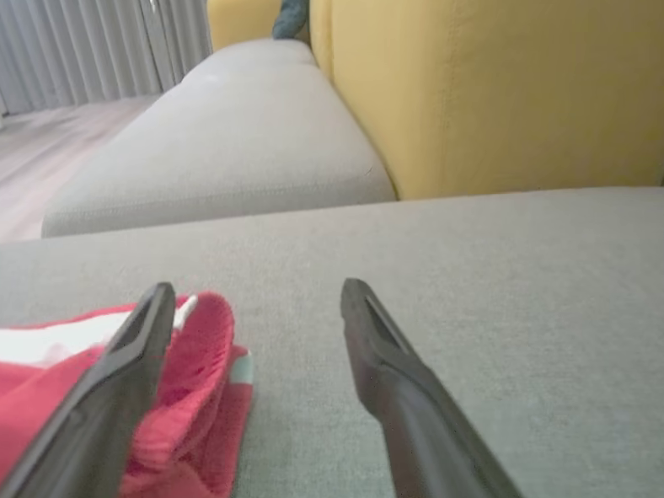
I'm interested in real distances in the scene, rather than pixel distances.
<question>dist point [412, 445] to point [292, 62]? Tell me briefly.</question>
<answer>The estimated distance from point [292, 62] to point [412, 445] is 1.61m.</answer>
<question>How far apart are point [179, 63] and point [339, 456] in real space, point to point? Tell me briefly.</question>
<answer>The 3D distance between point [179, 63] and point [339, 456] comes to 3.87m.</answer>
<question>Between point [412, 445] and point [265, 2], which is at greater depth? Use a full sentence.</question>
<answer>Of point [412, 445] and point [265, 2], the more distant from the viewpoint is point [265, 2].</answer>
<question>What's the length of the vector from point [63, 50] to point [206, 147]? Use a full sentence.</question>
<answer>A straight line from point [63, 50] to point [206, 147] would be 3.60m long.</answer>
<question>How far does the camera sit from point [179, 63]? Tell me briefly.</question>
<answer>The z-distance from the camera to point [179, 63] is 3.42m.</answer>
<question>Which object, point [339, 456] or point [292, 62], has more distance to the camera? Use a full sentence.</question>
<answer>Between point [339, 456] and point [292, 62], the one lying at greater depth is point [292, 62].</answer>
